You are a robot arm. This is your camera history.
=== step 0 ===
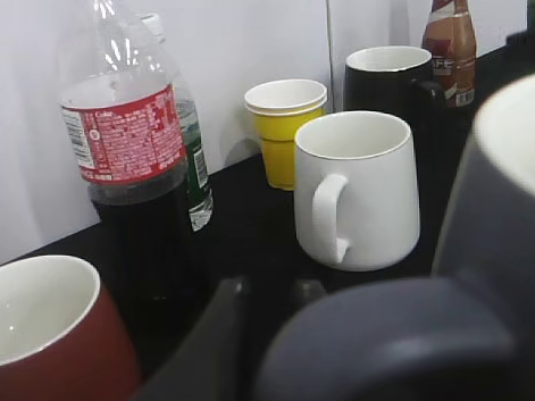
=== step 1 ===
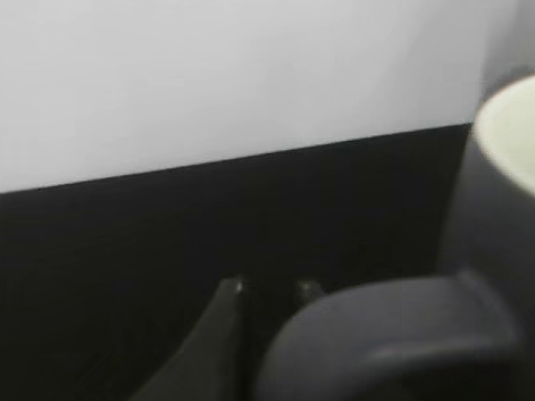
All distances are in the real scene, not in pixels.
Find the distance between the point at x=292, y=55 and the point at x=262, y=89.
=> approx 3.3 cm
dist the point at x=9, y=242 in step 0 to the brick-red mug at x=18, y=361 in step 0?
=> My estimate is 21.9 cm.
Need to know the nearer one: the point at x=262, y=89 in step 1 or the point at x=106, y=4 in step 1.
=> The point at x=106, y=4 in step 1, it seems.
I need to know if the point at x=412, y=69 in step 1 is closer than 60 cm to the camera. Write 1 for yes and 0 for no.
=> 1
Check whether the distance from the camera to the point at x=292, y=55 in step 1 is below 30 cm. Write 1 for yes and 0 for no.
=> 0
